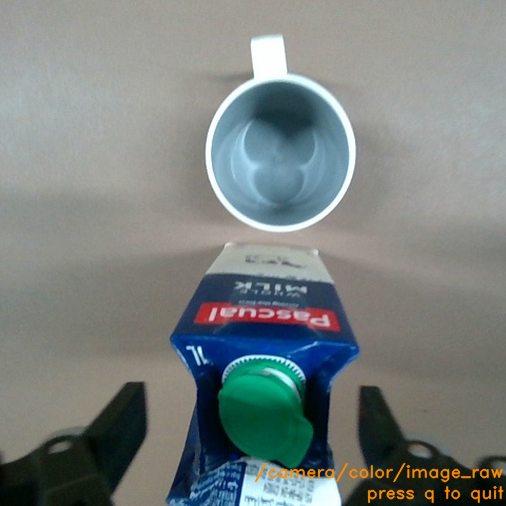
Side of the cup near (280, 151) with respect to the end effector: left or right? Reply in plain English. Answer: That's right.
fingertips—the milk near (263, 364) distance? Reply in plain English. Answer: About 35 mm from the milk near (263, 364).
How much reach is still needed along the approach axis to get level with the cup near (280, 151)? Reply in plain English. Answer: Around 157 mm forward.
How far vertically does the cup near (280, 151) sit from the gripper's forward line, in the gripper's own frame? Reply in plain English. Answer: About 129 mm up.
